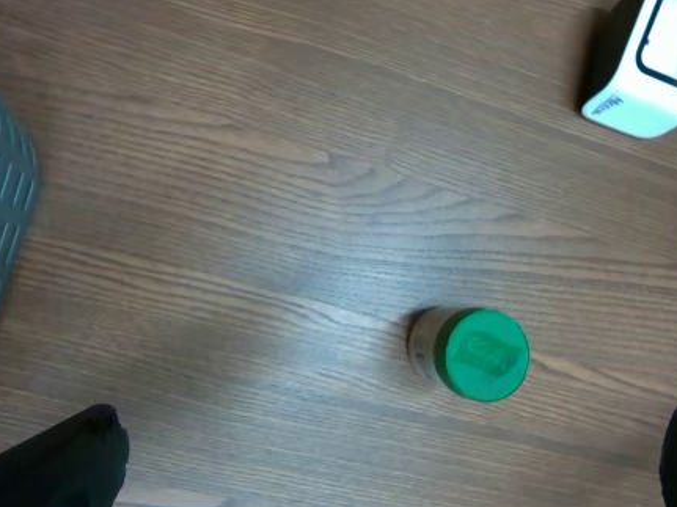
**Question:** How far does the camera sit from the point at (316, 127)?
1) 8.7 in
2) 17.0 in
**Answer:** 2) 17.0 in

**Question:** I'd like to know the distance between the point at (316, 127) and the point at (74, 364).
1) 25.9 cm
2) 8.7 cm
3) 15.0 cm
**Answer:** 1) 25.9 cm

